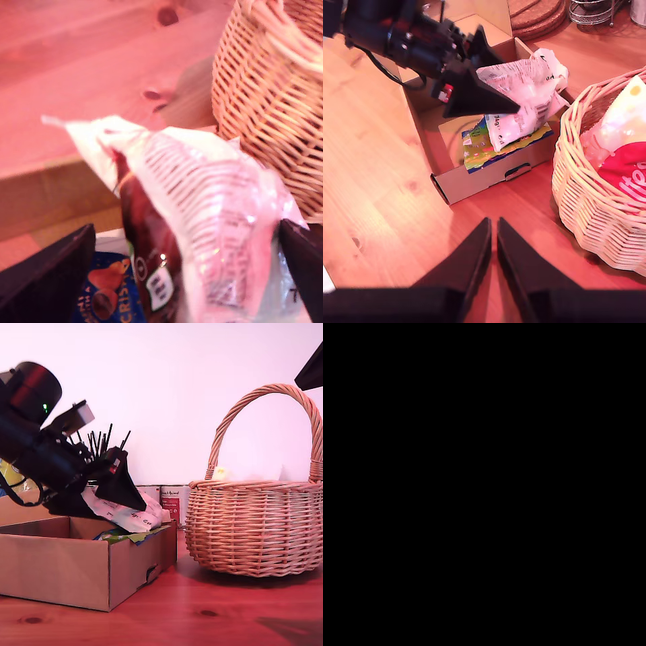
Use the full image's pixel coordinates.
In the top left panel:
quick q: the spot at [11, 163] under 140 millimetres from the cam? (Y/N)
N
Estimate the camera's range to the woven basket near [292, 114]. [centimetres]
16.8 centimetres
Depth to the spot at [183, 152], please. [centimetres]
12.2 centimetres
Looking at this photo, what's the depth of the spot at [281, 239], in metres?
0.126 metres
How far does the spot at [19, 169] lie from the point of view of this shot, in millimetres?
156 millimetres
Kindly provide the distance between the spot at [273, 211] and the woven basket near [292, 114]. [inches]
2.9 inches
